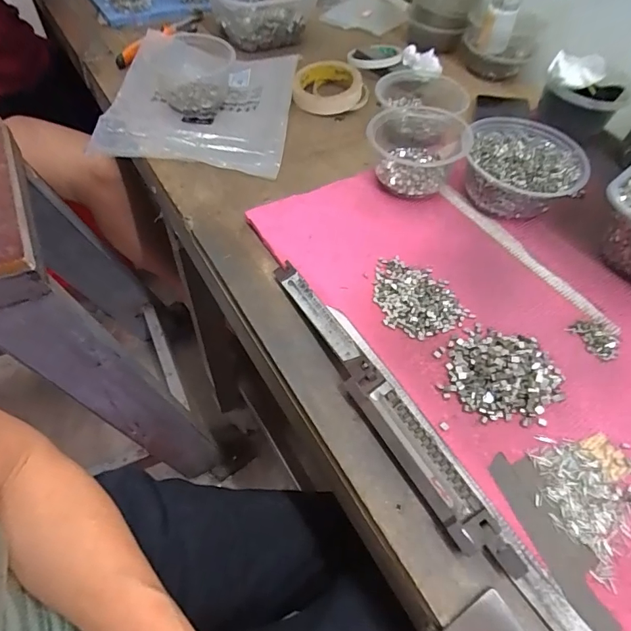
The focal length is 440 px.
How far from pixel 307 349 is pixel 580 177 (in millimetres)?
343

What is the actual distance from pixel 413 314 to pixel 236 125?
0.379 m

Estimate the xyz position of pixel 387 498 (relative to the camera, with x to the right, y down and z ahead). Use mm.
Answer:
(54, 138, 333)

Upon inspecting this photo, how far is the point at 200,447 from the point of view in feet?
2.960

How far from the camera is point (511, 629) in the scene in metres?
0.284

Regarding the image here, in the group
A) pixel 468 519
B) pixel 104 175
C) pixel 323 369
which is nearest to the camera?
pixel 468 519

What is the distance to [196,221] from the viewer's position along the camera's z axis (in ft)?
1.581

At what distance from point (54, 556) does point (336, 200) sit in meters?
0.402

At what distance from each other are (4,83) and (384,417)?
996 mm

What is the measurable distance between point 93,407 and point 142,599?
0.484 meters

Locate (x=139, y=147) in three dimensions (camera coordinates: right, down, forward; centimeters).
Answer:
(-21.0, -20.1, 53.1)

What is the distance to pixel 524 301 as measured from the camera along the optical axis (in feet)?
1.430

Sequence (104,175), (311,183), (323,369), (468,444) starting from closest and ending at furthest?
(468,444)
(323,369)
(311,183)
(104,175)

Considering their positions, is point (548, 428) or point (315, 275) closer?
point (548, 428)

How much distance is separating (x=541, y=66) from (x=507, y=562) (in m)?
0.704

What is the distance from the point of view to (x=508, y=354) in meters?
0.376

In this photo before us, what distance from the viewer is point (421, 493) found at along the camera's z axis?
0.328m

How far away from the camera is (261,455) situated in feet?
3.338

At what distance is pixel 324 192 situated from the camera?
498 mm

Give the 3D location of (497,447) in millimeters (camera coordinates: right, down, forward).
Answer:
(143, 104, 350)

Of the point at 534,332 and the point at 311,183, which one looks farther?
the point at 311,183

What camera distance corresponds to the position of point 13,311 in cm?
54.1
